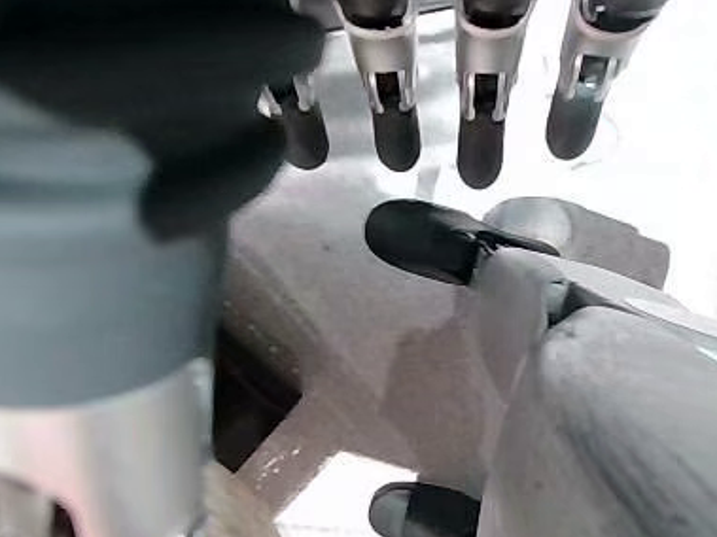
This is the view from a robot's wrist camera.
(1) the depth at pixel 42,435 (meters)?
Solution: Roughly 0.073 meters.
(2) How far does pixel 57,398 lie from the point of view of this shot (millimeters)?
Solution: Pixel 57,398 sits about 71 millimeters away.
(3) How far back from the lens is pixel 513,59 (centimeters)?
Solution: It's about 16.3 centimeters away.
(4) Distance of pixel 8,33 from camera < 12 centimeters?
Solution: Yes
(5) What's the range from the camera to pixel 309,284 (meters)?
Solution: Somewhere near 0.601 meters.
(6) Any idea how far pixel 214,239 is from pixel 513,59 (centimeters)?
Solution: ~12.1 centimeters
